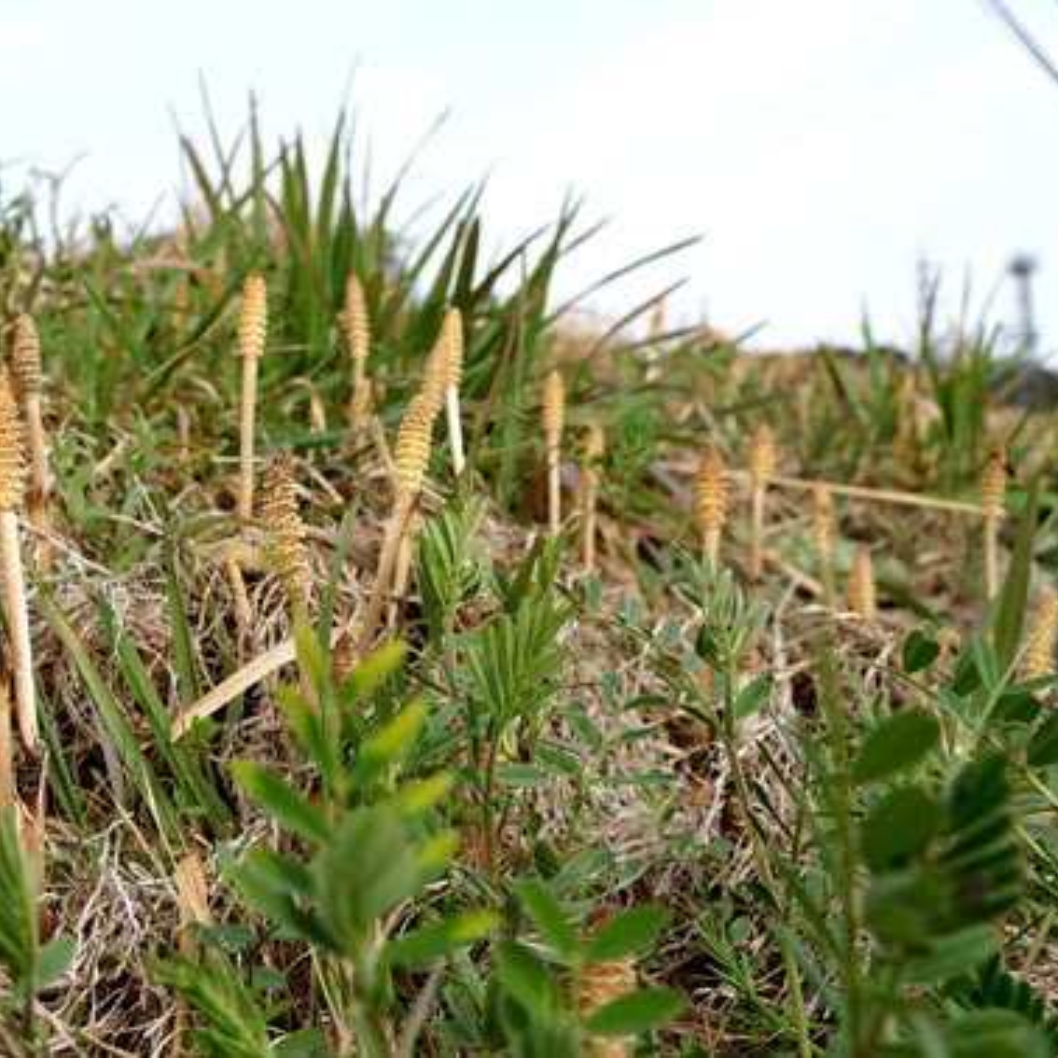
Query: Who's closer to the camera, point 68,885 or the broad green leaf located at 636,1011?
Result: the broad green leaf located at 636,1011
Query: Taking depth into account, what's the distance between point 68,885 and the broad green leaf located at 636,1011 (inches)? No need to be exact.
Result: roughly 9 inches
